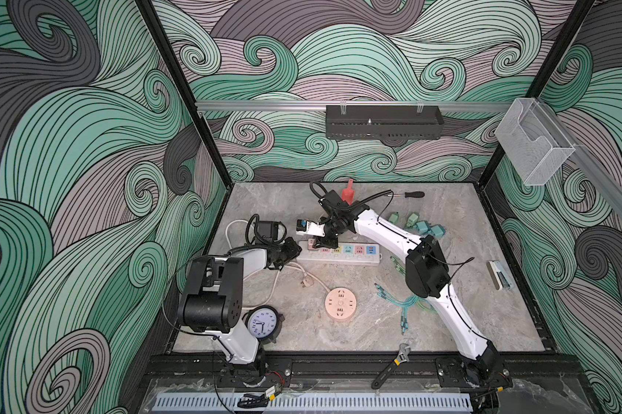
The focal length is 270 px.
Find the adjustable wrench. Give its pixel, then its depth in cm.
(402, 356), 77.3 cm
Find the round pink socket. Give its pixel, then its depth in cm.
(341, 303), 85.5 cm
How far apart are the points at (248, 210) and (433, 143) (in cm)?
83.0
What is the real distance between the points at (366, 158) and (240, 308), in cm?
83.6
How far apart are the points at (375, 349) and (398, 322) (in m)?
0.112
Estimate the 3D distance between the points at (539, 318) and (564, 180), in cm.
46.4
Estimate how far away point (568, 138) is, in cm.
77.5
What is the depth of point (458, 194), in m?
1.202
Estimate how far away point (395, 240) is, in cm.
63.6
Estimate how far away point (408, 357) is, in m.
0.772
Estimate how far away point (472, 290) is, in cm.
91.1
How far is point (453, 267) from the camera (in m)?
0.966
